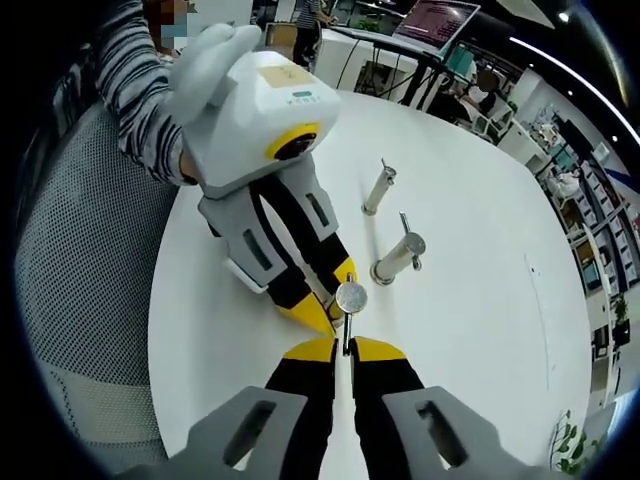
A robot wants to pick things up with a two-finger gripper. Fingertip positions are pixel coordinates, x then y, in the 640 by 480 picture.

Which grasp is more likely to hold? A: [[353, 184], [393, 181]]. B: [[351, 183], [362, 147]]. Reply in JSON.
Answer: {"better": "A", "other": "misses"}

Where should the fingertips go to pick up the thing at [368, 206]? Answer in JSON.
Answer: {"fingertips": [[367, 166], [387, 210]]}

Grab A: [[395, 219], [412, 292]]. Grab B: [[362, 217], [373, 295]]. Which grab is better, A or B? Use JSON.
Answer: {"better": "A", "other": "misses"}

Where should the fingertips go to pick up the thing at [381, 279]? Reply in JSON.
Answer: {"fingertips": [[377, 217], [416, 293]]}

